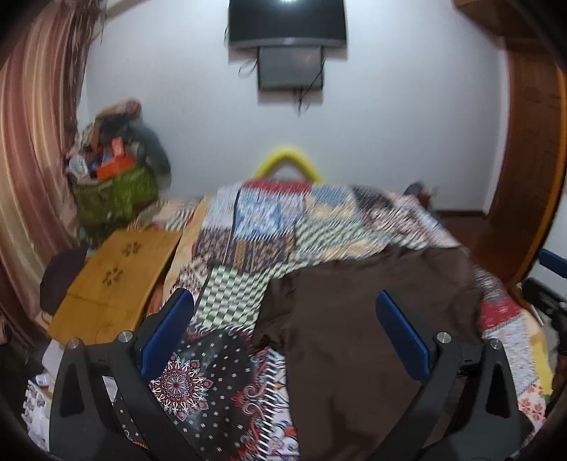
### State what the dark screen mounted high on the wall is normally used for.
Watching video or TV

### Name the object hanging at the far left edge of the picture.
A curtain

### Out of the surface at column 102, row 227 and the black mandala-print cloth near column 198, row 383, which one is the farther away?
the surface at column 102, row 227

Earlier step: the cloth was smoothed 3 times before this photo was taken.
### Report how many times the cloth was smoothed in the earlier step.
3 times

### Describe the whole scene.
A room seen from above a bed or similar surface covered in patchwork-style patterned fabric, with a dark brown garment-like cloth spread on top. A curtain and a heaped green container are on the left, a dark screen is mounted on the pale wall at the back, and a doorway is on the right. Black gripper fingers with blue inner pads reach in from the bottom of the view.

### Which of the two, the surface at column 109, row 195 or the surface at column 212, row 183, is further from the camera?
the surface at column 212, row 183

